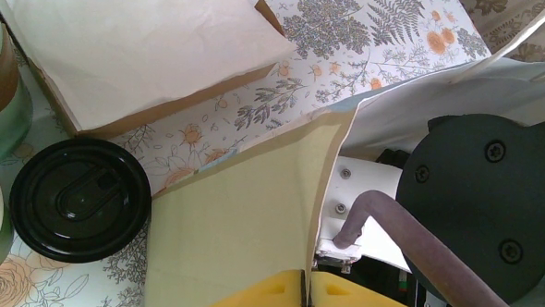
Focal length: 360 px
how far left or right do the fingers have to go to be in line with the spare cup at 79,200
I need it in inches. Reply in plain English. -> To be in line with the spare cup at 79,200, the fingertips should slide 6.6 in left.
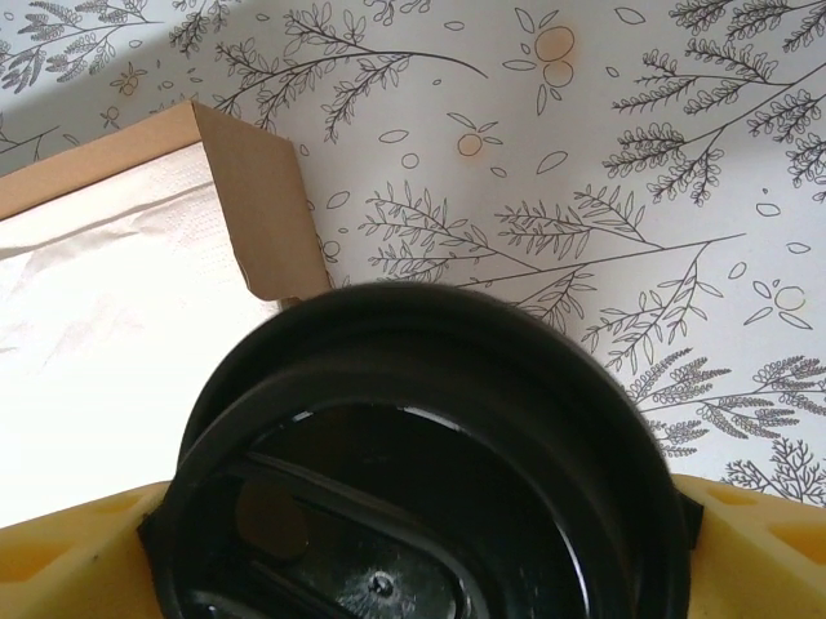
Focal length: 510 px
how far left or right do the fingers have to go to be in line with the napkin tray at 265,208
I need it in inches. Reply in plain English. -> To be in line with the napkin tray at 265,208, the fingertips should slide 2.0 in left.
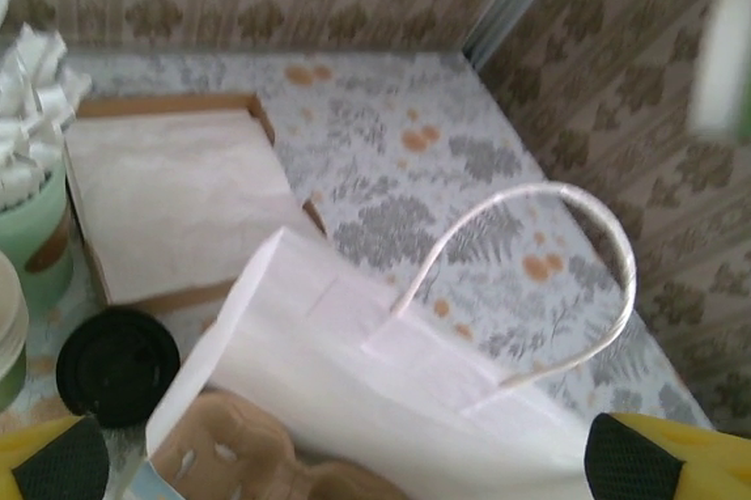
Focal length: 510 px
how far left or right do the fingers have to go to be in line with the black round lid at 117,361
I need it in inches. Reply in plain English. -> To be in line with the black round lid at 117,361, the fingertips should slide 7.1 in left.
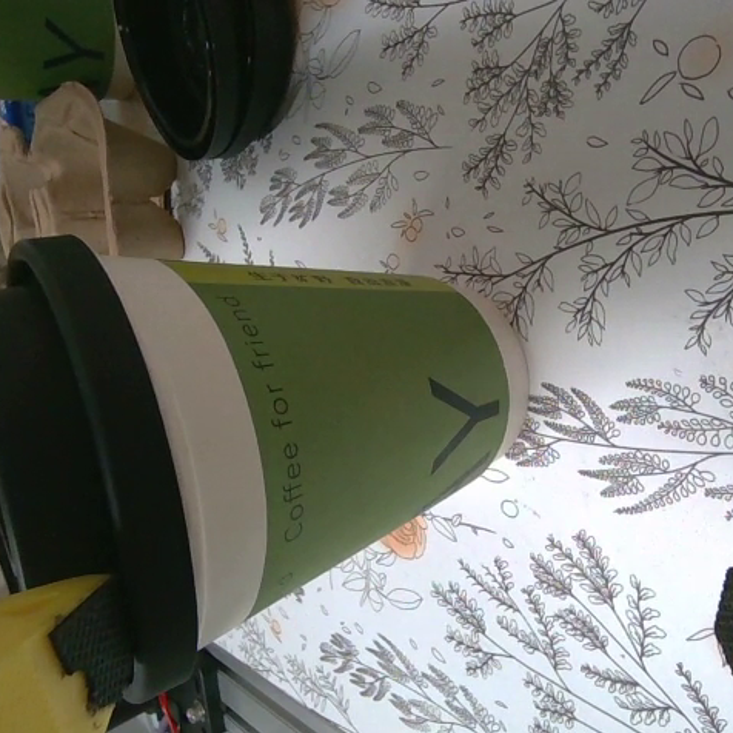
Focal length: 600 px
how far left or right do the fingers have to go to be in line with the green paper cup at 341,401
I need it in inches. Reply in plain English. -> To be in line with the green paper cup at 341,401, the fingertips should slide 0.6 in left.
